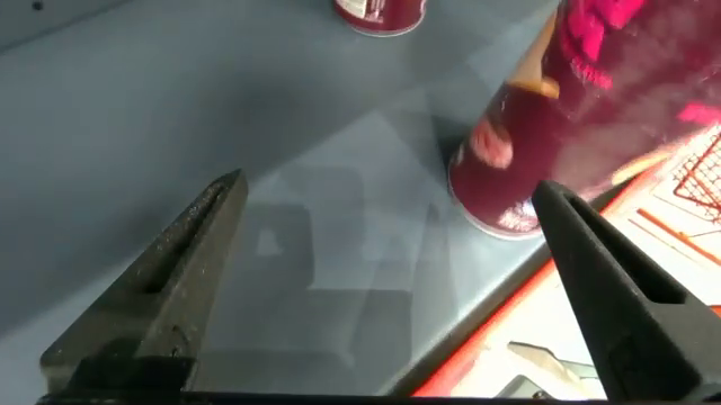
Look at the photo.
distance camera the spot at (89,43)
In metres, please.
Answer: 0.218
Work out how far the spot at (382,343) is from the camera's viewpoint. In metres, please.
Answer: 0.170
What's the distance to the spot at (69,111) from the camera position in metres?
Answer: 0.202
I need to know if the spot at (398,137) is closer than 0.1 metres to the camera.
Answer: no
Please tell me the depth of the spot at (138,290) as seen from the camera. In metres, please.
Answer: 0.076
